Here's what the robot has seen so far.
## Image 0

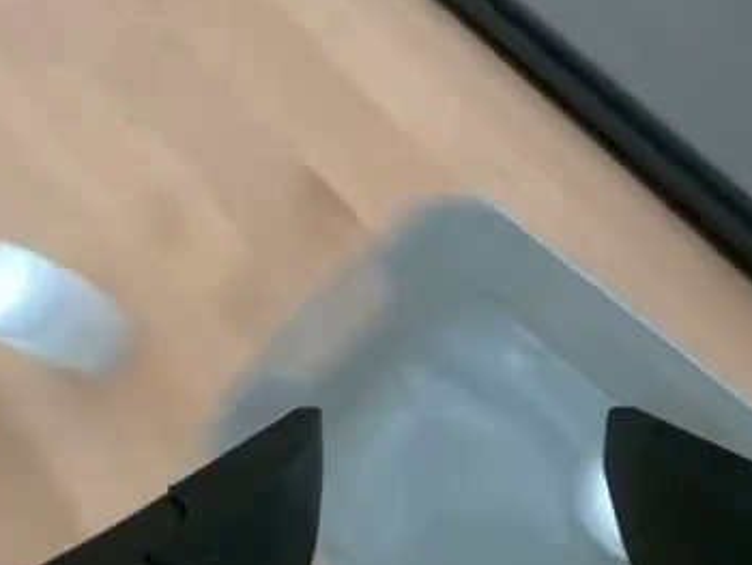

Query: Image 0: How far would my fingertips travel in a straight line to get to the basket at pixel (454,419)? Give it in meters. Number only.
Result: 0.201
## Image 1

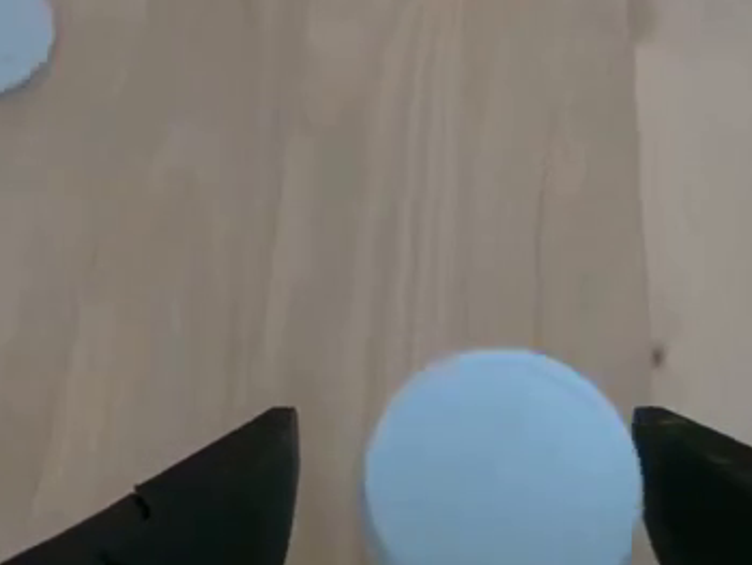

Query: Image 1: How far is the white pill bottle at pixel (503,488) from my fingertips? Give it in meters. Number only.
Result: 0.024
